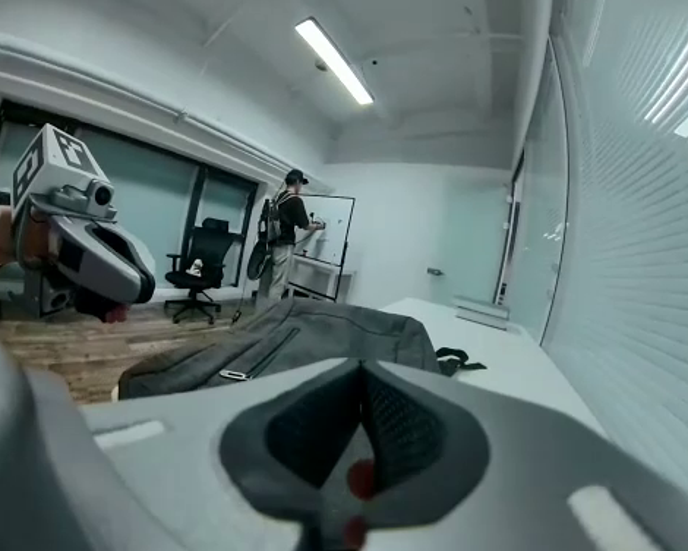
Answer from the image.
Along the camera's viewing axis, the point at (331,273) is 312 cm out.
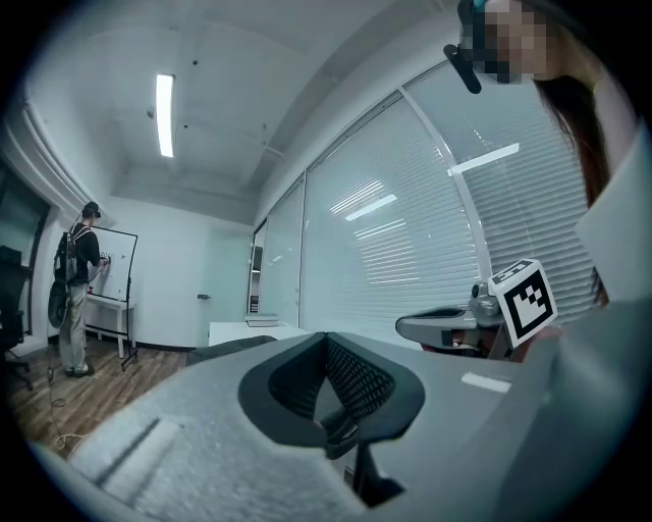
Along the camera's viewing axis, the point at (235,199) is 304 cm out.
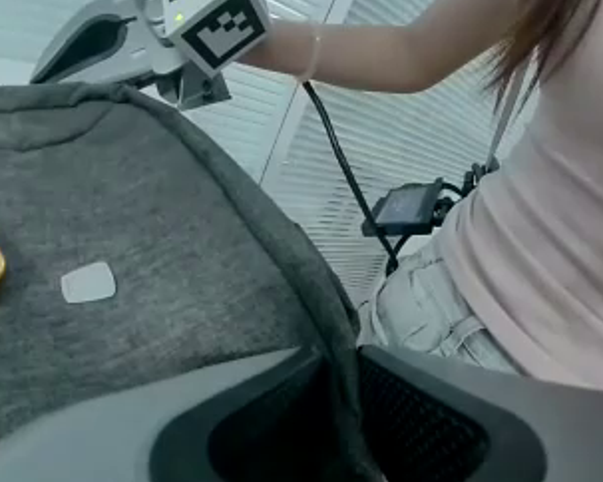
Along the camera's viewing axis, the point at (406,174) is 88 cm out.
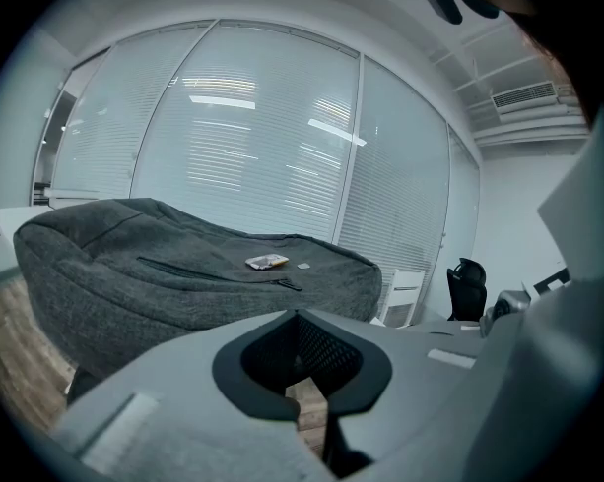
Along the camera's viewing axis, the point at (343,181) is 75 cm out.
